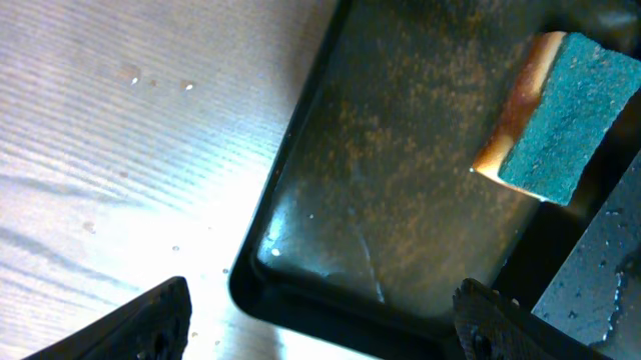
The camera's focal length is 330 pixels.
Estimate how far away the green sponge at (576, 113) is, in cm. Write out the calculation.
True size: about 8.6 cm
Endpoints: (537, 193), (608, 50)
Size in the image = sqrt((608 - 537)^2 + (193 - 50)^2) = 160 px
Depth = focal length * true size / size in the image = 330 * 8.6 / 160 = 17.7 cm
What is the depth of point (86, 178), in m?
0.215
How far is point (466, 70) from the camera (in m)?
0.201
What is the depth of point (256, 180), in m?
0.218
